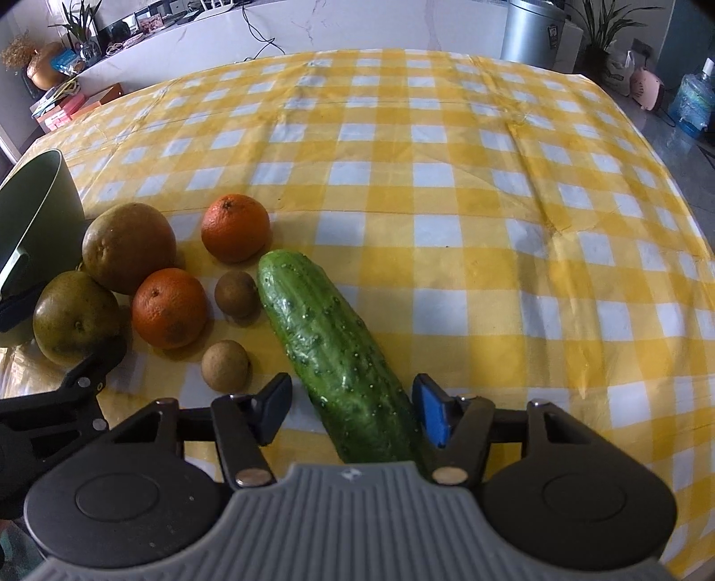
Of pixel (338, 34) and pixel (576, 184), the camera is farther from pixel (338, 34).
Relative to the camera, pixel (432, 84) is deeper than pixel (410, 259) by 106mm.
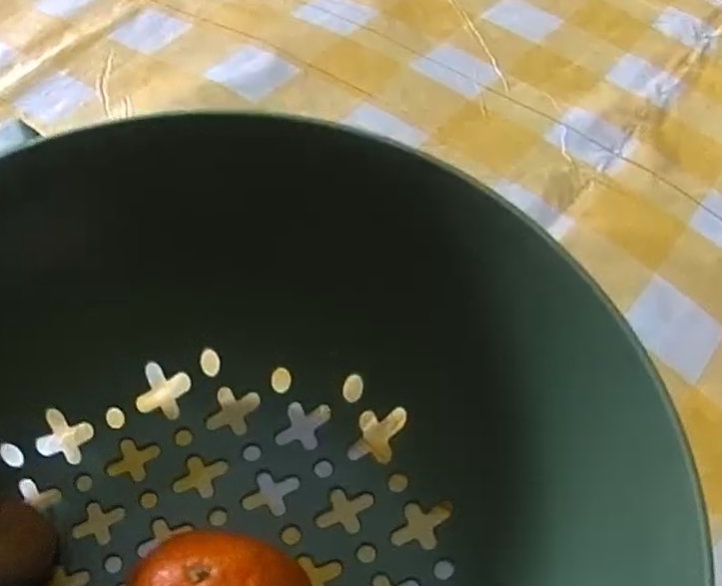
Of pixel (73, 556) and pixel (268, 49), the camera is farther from pixel (268, 49).
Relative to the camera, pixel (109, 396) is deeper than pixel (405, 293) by 28mm.
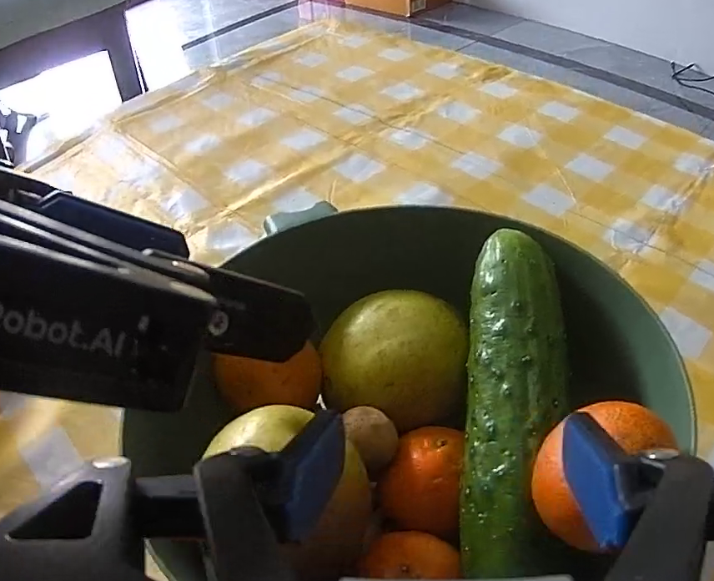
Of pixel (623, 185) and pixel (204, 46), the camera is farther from pixel (204, 46).
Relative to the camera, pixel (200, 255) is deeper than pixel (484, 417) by 183mm.
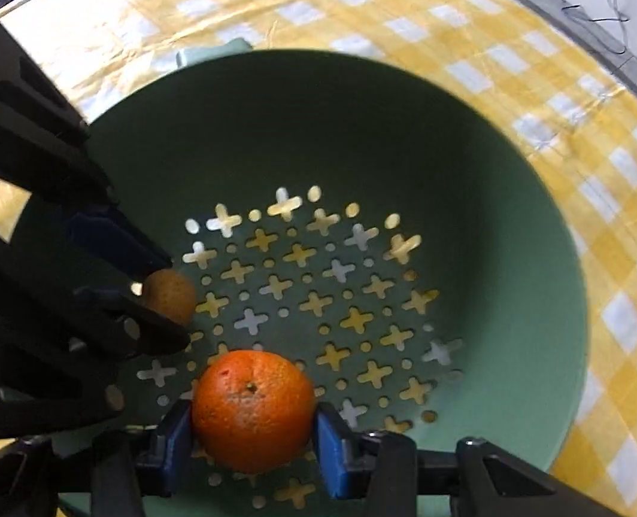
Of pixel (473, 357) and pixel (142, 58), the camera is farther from pixel (142, 58).
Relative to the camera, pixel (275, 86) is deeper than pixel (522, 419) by 50mm.
